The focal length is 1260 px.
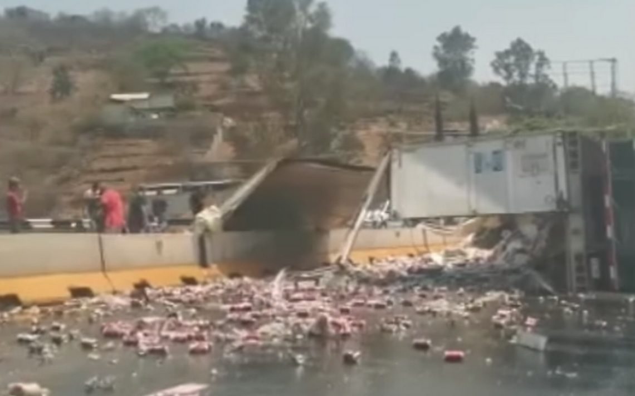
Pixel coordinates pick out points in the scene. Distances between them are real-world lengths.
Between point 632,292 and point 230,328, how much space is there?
879cm

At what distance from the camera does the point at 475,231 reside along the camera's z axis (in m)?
39.5

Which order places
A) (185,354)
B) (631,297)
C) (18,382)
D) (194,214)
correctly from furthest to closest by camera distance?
(194,214)
(631,297)
(185,354)
(18,382)

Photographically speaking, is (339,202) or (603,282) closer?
(603,282)

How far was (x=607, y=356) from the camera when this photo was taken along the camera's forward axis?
13.8m

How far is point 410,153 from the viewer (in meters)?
25.7

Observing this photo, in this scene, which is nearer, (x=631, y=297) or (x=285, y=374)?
(x=285, y=374)

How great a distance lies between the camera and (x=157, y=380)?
1180 cm

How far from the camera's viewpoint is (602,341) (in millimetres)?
15344

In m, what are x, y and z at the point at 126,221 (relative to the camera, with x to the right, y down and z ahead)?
(-4.50, 0.54, 29.56)

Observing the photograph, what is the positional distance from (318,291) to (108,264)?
3.75 metres

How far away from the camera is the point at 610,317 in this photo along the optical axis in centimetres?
1855

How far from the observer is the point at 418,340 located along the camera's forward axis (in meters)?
14.9

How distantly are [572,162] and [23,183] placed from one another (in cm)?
6043

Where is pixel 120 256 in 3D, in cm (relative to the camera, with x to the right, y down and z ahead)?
(-344, 102, 2197)

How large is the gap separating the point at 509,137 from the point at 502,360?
11.2 metres

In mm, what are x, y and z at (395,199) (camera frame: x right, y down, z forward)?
(1609, 29, 26031)

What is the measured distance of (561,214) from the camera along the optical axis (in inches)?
908

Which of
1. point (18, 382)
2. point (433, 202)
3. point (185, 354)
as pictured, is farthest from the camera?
point (433, 202)

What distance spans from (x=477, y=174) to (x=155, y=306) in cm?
790

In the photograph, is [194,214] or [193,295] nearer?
[193,295]

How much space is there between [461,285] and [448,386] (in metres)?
12.9

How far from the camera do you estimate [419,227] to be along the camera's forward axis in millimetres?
41156
